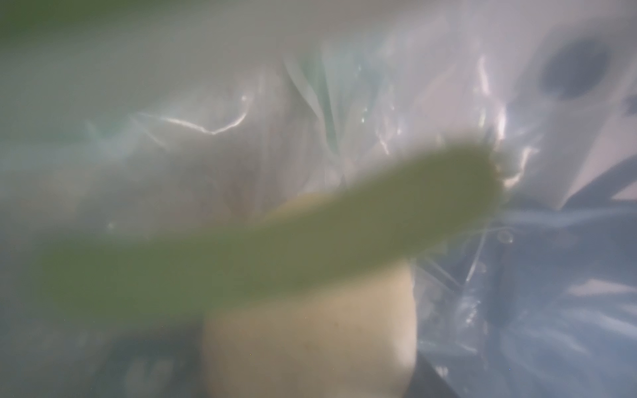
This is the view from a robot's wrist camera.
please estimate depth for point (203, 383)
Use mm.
63 mm.
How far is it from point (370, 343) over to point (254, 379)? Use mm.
32 mm.
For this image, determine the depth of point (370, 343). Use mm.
61 mm.
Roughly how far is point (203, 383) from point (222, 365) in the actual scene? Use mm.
8 mm.
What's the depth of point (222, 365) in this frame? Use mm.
62 mm.
